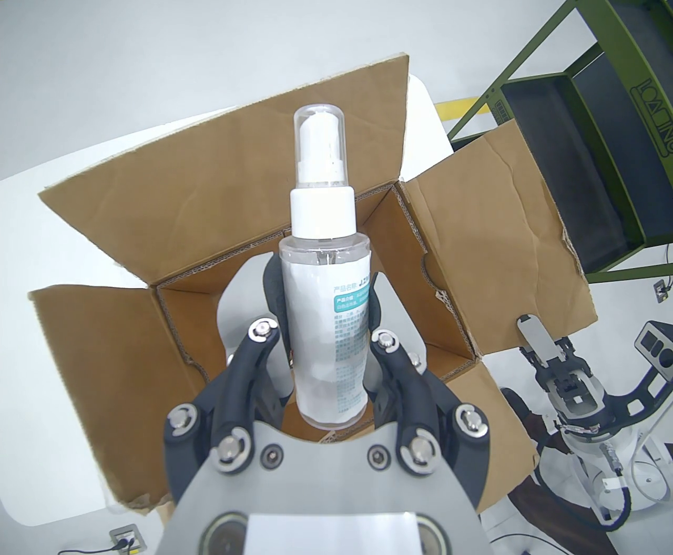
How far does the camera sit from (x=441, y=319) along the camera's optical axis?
33.1cm

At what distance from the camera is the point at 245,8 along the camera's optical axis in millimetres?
1084

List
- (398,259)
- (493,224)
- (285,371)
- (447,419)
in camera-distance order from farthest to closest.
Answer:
1. (398,259)
2. (493,224)
3. (285,371)
4. (447,419)

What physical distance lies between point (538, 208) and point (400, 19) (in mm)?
1650

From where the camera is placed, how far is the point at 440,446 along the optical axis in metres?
0.069

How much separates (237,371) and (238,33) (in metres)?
1.570

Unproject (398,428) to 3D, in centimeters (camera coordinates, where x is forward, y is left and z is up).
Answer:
(6.4, -1.9, -3.9)

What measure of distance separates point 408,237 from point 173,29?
1.490 meters

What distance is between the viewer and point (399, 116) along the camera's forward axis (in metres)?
0.233

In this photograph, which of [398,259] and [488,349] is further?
[398,259]

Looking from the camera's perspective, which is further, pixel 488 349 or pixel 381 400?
pixel 488 349

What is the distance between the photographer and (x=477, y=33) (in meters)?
1.307

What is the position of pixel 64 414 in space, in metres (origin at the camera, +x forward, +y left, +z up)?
(0.363, 0.419, -0.217)

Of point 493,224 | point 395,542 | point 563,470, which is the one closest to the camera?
point 395,542

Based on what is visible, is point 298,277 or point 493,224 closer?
point 298,277

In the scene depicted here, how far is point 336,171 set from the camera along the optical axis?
0.098 metres

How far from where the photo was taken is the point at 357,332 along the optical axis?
0.371ft

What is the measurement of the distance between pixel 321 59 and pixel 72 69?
1092 millimetres

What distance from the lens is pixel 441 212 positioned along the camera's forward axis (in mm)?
287

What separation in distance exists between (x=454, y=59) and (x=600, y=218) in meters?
1.115

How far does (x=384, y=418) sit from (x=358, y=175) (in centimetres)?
24.9

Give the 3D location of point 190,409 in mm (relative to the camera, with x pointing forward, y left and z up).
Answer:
(71, 40, -38)

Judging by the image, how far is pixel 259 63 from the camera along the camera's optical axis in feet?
3.567
